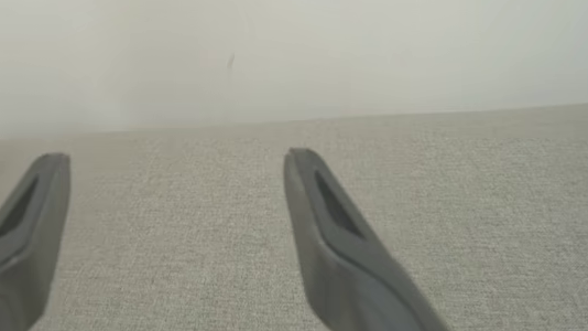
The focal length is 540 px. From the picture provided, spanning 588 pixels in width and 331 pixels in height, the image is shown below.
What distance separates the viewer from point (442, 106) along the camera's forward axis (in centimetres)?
56.2

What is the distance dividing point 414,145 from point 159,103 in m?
0.310

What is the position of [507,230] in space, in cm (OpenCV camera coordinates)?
(10.2, 3.1, 28.4)

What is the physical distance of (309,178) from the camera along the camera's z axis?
103 mm

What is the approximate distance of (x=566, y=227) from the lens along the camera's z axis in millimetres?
283

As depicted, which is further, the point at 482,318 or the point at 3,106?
the point at 3,106

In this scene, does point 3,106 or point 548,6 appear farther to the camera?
point 3,106

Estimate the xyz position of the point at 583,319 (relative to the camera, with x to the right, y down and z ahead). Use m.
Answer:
(0.114, 0.061, 0.235)

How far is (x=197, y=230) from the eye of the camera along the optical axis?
0.965 feet

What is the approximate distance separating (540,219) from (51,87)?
494 millimetres

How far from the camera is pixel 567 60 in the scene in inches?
21.03

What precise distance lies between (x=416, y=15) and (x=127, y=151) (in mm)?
299

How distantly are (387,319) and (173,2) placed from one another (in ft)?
1.627

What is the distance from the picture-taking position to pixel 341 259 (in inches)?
3.42

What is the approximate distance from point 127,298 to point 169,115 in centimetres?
35.4

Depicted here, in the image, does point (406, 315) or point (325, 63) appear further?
point (325, 63)

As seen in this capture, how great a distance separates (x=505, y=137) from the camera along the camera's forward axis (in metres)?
0.366

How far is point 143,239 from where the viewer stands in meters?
0.288

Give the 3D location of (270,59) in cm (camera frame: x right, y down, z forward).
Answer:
(-2.5, -10.9, 54.4)

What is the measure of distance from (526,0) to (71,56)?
447 millimetres

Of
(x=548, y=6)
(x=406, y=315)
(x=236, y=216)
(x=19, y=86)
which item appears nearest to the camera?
(x=406, y=315)

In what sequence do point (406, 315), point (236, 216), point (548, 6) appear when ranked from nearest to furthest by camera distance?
1. point (406, 315)
2. point (236, 216)
3. point (548, 6)

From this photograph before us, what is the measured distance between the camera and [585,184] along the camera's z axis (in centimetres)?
31.4
